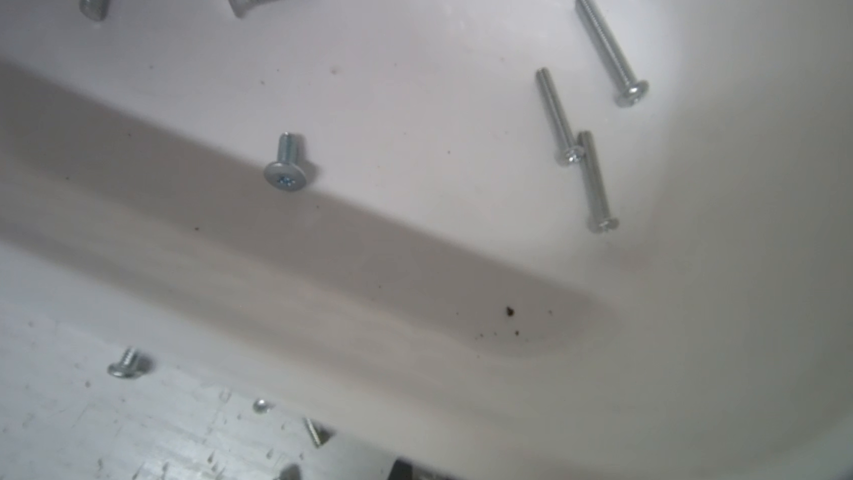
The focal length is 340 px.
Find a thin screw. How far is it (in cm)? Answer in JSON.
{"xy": [283, 173], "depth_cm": 10.8}
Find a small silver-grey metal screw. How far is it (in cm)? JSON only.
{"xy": [572, 152], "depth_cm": 11.6}
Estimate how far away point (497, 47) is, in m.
0.123
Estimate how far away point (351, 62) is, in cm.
11.9
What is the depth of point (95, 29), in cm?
11.6
